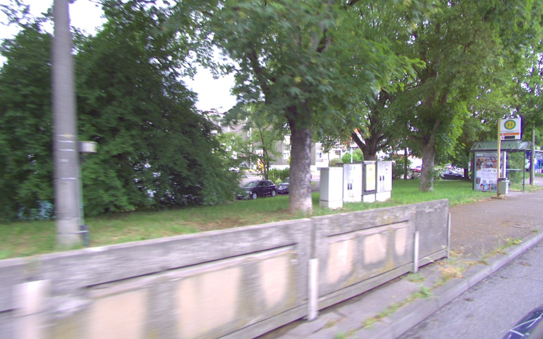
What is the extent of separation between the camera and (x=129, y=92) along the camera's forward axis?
806 centimetres

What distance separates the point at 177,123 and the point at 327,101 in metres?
6.32

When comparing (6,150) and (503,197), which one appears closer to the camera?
(6,150)

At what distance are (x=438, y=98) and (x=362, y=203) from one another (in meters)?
7.58

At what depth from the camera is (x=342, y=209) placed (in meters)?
8.61

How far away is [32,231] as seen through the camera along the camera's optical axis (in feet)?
18.5

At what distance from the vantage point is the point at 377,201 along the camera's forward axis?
10.5m

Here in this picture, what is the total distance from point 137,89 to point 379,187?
850 cm

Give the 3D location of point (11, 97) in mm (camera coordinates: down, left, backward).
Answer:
(-1426, 5363, -6514)

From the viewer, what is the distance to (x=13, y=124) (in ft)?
21.7

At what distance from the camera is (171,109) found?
11025 mm

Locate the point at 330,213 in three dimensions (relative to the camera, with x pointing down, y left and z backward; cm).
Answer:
(100, -139, -776)

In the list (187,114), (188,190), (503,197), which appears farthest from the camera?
(503,197)

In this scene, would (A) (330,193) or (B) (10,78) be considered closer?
(B) (10,78)

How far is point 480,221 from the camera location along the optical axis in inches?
337

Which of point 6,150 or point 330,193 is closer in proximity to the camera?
point 6,150

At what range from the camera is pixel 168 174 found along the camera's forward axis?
10.2 meters

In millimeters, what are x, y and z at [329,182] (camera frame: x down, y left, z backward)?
(336, -1516, -8668)

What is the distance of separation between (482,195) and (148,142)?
14153mm

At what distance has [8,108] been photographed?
21.4ft

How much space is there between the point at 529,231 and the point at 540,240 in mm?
485

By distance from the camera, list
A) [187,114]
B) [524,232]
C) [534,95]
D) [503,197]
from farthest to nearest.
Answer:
[534,95] > [503,197] > [187,114] > [524,232]

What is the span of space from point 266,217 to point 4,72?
21.3 feet
